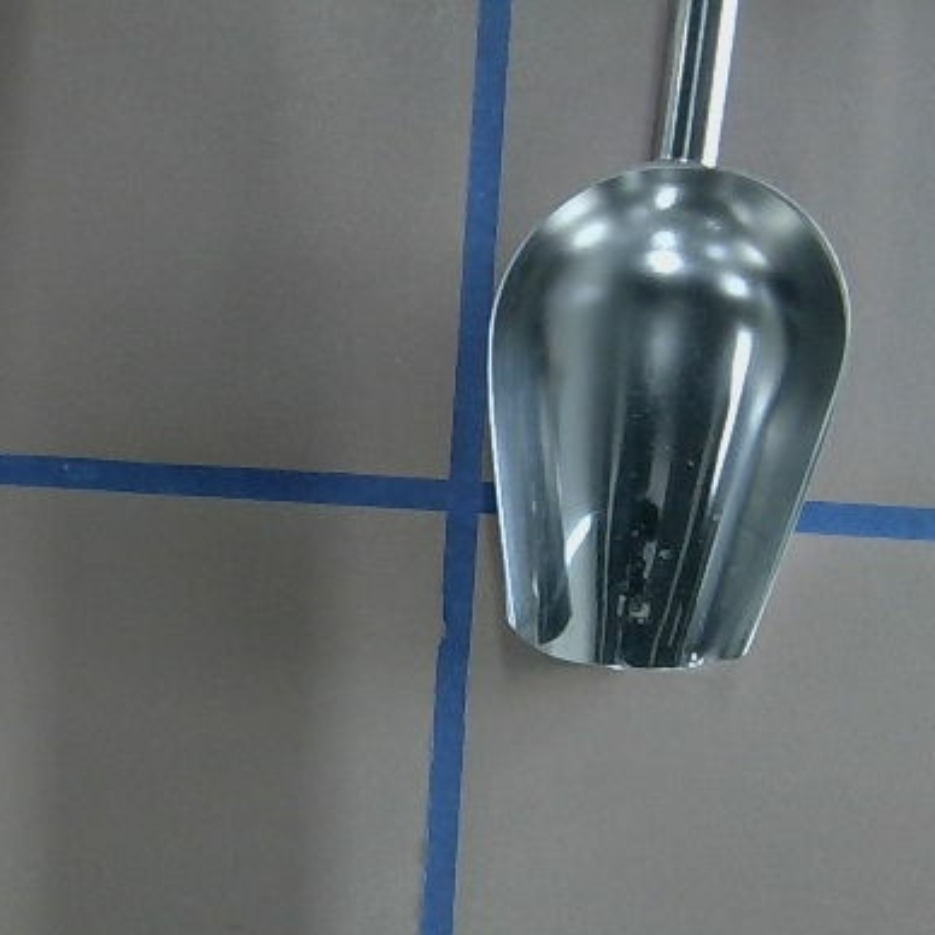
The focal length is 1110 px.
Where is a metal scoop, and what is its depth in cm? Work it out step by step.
Position in the image: (666, 451)
Edges: (668, 10), (668, 668)
Size in pixels = 668 - 10 = 658 px
Actual size ≈ 20.2 cm
Depth = focal length * actual size / size in pixels = 1110 * 20.2 / 658 = 34.1 cm
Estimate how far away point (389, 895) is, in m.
0.346
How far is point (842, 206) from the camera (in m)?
0.343
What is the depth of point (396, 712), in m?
0.347
